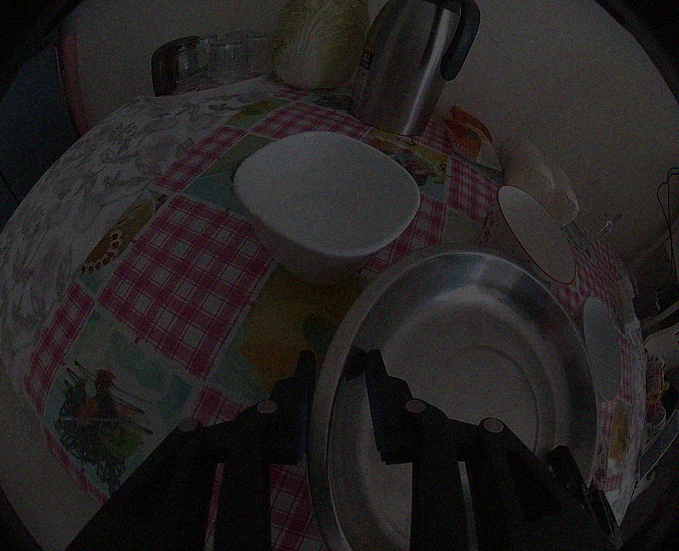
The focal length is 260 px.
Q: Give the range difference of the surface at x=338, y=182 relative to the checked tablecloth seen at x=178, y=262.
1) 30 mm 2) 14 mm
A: 1
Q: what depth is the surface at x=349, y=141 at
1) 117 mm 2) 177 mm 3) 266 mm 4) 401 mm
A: 2
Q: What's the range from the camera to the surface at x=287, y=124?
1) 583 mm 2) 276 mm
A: 2
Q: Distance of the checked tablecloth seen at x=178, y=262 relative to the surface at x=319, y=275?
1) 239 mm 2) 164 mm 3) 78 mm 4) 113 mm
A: 4
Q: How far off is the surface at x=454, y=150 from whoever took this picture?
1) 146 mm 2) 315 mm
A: 2
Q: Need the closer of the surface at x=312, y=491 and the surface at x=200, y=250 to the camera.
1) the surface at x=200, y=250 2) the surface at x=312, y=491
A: 2
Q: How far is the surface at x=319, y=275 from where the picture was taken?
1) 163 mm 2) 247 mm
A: 1
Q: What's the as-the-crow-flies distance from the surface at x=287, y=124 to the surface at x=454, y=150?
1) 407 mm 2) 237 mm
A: 2
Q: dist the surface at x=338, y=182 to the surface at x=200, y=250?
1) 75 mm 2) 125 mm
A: 2
